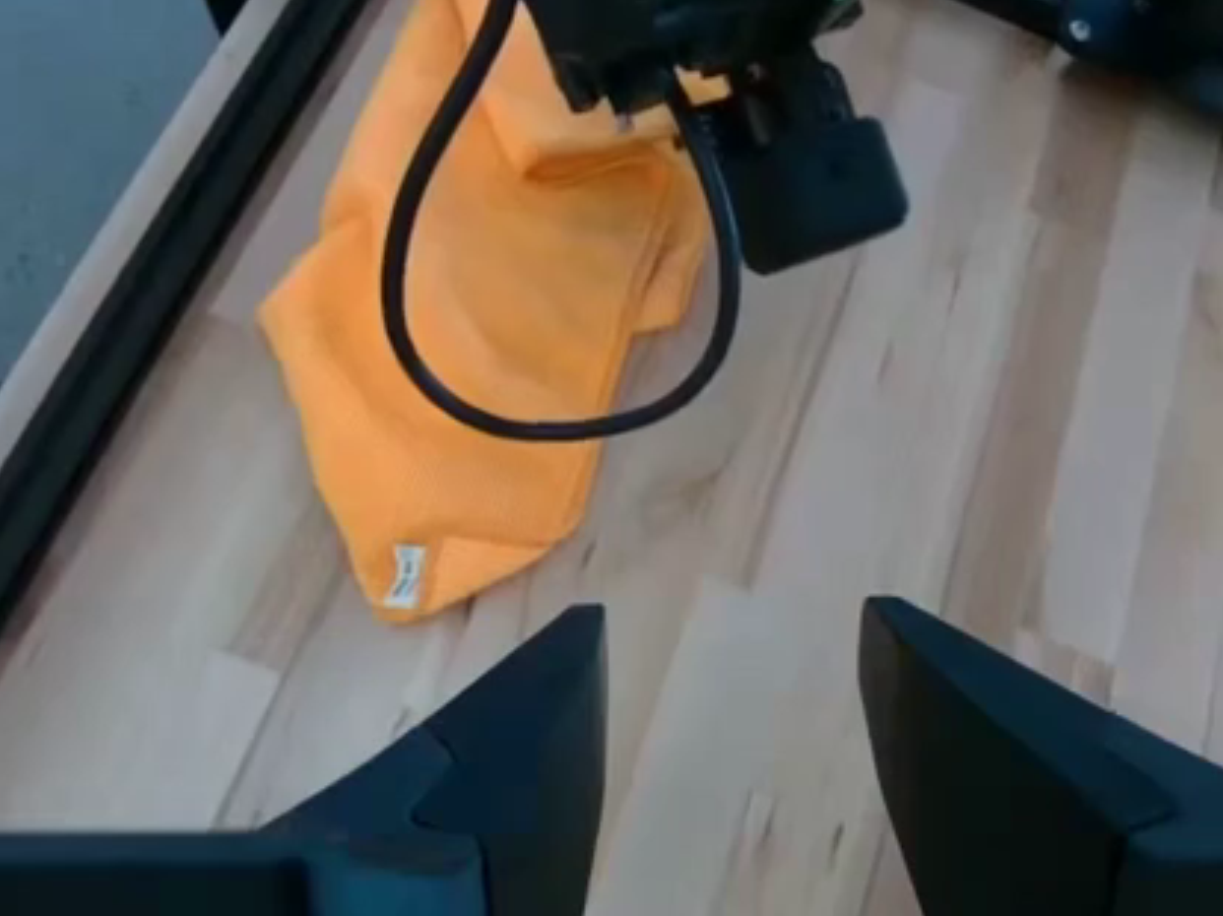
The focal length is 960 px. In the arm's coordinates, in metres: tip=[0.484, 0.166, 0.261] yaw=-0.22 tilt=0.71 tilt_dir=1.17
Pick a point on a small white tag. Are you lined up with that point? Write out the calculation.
Small white tag: at (406, 589)
Where the gripper would land if it went straight down: (568, 766)
Gap right in the picture ≈ -0.060 m
Gap up in the picture ≈ 0.059 m
Picture right, in the arm's axes = (cos(yaw), sin(yaw)) = (cos(-0.22), sin(-0.22)) = (0.976, -0.218)
Picture up, in the arm's axes = (-sin(yaw), cos(yaw)) = (0.218, 0.976)
Move = gap right × picture right + gap up × picture up = -0.060 × (0.976, -0.218) + 0.059 × (0.218, 0.976) = (-0.046, 0.071) m
Target = tip + move = (0.484, 0.166) + (-0.046, 0.071) = (0.438, 0.237) m
Length of the move = √((-0.046)² + 0.071²) = 0.085 m
Lined up (within 0.02 m)? 0.085 ≥ 0.02, so no
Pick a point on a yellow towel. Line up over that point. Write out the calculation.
Yellow towel: at (556, 255)
Where the gripper would land if it went straight down: (568, 766)
Gap right in the picture ≈ -0.011 m
Gap up in the picture ≈ 0.197 m
Picture right, in the arm's axes = (cos(yaw), sin(yaw)) = (cos(-0.22), sin(-0.22)) = (0.976, -0.218)
Picture up, in the arm's axes = (-sin(yaw), cos(yaw)) = (0.218, 0.976)
Move = gap right × picture right + gap up × picture up = -0.011 × (0.976, -0.218) + 0.197 × (0.218, 0.976) = (0.032, 0.195) m
Target = tip + move = (0.484, 0.166) + (0.032, 0.195) = (0.516, 0.361) m
Length of the move = √(0.032² + 0.195²) = 0.198 m
Lined up before the move (within 0.02 m)? 0.198 ≥ 0.02, so no
